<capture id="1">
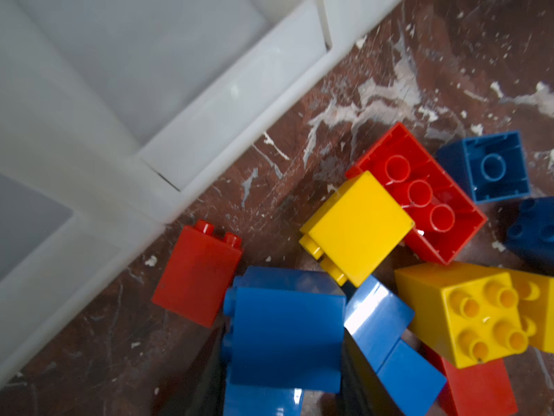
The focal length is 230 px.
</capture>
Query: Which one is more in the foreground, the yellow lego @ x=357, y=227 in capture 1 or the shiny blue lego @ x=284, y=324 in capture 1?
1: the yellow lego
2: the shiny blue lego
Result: 2
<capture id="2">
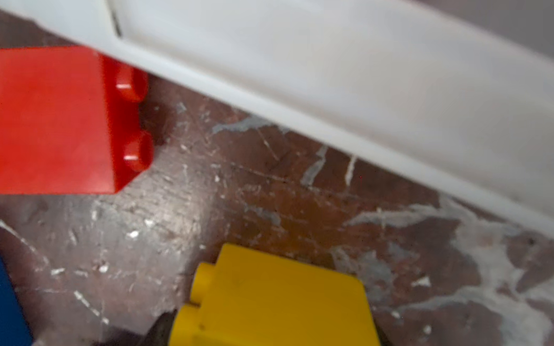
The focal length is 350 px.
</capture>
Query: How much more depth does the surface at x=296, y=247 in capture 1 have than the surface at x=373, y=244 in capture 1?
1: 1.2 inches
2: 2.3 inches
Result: 1
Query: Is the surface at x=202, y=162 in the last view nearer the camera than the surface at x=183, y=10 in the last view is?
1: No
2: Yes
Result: 1
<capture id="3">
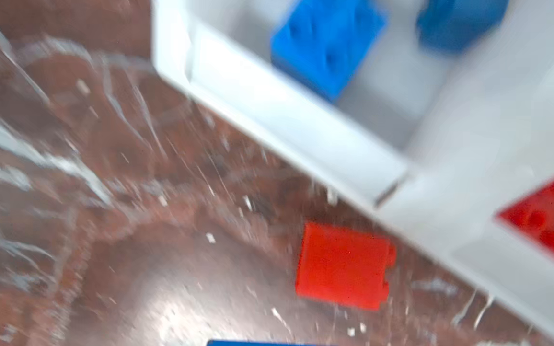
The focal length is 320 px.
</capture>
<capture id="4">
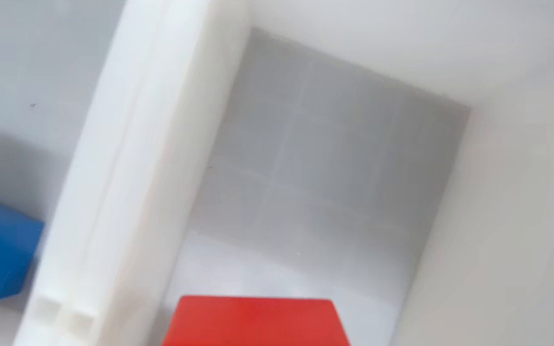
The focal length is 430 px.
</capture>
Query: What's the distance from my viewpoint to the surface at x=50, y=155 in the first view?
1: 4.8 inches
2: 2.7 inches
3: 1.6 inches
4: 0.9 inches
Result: 2
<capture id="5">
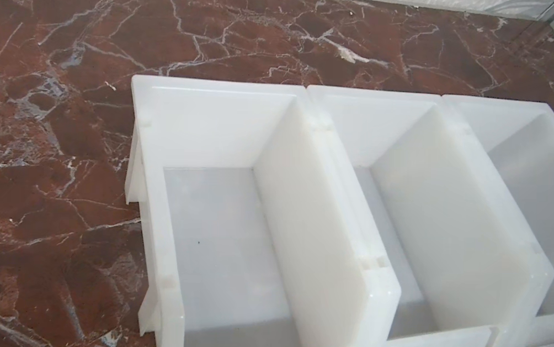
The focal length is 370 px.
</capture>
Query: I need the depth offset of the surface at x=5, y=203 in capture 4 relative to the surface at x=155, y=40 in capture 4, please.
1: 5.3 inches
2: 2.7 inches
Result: 2
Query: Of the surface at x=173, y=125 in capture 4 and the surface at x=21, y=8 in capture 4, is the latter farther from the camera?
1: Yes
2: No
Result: 1
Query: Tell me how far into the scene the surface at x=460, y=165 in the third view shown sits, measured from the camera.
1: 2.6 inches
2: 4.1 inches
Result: 2
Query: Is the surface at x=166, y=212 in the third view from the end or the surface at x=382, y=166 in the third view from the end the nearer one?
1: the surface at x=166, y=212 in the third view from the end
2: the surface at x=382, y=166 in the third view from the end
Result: 2
